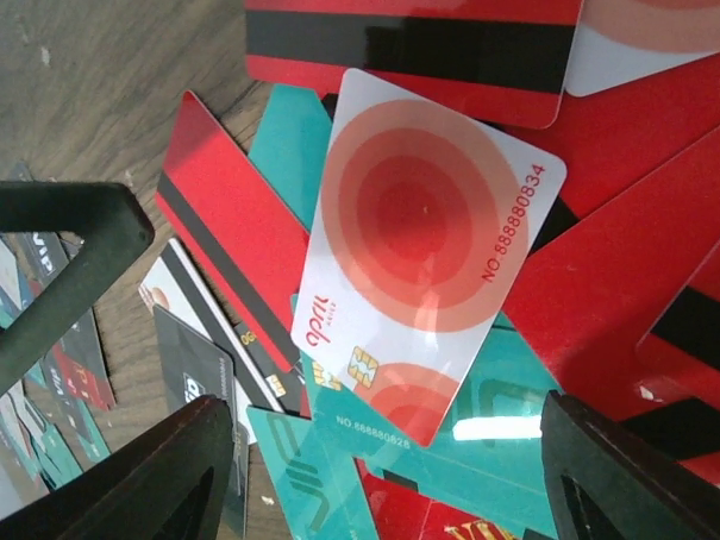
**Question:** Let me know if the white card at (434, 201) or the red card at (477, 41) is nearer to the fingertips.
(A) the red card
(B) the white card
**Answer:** B

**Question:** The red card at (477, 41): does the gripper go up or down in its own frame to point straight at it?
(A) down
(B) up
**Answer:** B

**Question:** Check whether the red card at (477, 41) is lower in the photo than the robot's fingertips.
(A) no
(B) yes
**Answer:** A

